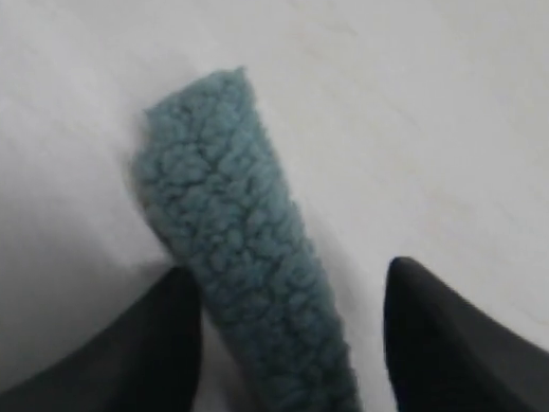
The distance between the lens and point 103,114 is 12.3cm.
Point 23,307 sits 11.8cm from the camera.
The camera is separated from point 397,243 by 15.8cm.
